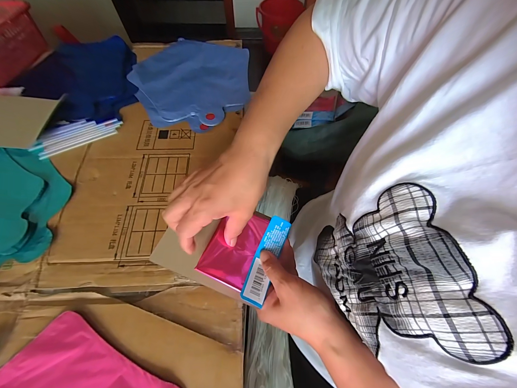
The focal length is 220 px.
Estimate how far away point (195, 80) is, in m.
0.429
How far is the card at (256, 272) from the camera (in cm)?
28.2
